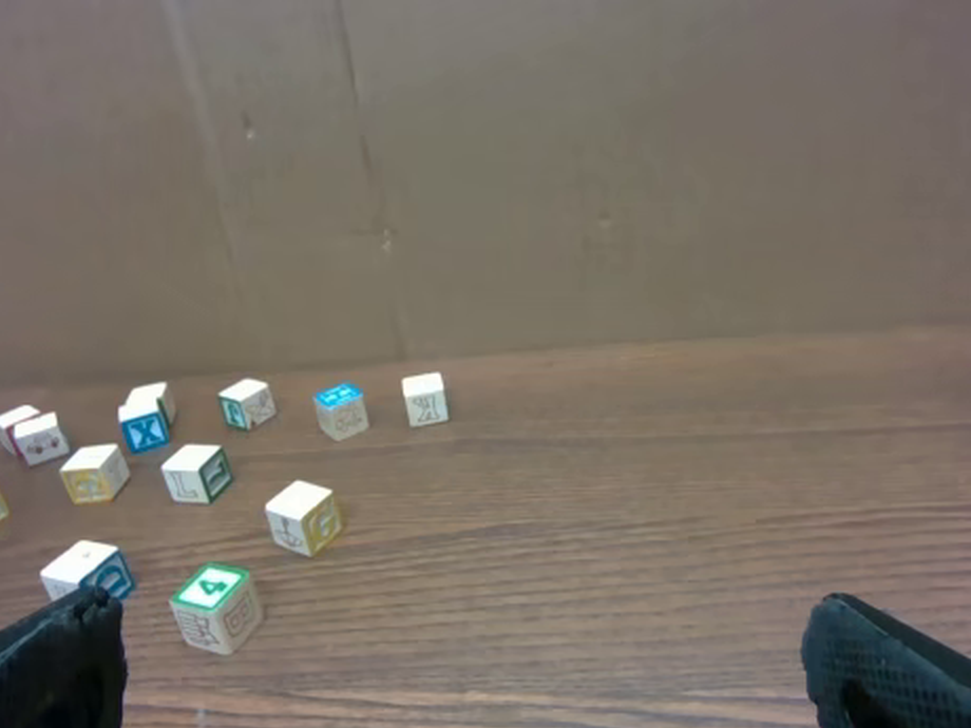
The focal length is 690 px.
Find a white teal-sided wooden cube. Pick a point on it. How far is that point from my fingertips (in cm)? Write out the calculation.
Where the fingertips would meet: pixel (477, 628), depth ≈ 9.5 cm
White teal-sided wooden cube: pixel (216, 602), depth ≈ 33.4 cm
Forward = object depth - fingertip depth = 33.4 - 9.5 = 23.9 cm
Right of the fingertips ≈ -12.9 cm
Down from the fingertips ≈ 7.6 cm
Total distance = √(forward² + right² + down²) = √(23.9² + (-12.9)² + 7.6²) = 28.2 cm
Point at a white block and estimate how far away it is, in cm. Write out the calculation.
Pixel: (305, 515)
Edge pixels: (278, 543), (330, 491)
Size in the image = √((330 - 278)² + (543 - 491)²) = 74 px
True size ≈ 4.6 cm
Distance from the camera = focal length · true size / size in the image = 690 · 4.6 / 74 = 42.9 cm
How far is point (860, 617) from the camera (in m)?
0.084
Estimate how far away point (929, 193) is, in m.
0.543
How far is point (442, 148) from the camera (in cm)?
57.1
